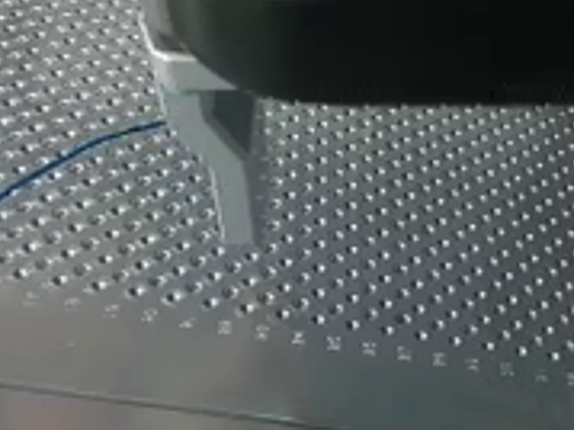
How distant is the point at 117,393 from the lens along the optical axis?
1.586 ft

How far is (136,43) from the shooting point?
70.5 centimetres

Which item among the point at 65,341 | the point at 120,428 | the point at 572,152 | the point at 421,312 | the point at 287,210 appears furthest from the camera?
the point at 572,152

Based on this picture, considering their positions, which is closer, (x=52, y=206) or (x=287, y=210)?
(x=52, y=206)

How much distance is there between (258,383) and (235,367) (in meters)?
0.015

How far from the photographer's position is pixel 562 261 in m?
0.622

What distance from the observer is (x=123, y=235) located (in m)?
0.562

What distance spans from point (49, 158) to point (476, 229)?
0.888 feet

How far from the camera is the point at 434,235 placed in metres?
0.615

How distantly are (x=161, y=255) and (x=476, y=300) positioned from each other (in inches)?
7.38

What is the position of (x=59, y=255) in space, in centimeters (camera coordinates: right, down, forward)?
(-12.3, 2.2, 54.2)

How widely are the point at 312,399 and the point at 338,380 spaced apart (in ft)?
0.064

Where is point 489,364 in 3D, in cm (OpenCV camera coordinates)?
(11.4, 8.4, 54.4)

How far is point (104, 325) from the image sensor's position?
0.513 m

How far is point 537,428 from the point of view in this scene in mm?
517

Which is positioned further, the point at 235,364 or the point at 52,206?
the point at 52,206

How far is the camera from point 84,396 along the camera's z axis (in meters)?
0.479

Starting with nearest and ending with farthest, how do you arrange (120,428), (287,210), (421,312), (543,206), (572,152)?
(120,428)
(421,312)
(287,210)
(543,206)
(572,152)

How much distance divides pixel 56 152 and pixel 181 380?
0.602 ft

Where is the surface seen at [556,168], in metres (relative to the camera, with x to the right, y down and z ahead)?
(0.196, -0.034, 0.697)

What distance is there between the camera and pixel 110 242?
1.829 ft

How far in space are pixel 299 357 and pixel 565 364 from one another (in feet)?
0.517

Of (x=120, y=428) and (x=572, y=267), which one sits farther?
(x=572, y=267)
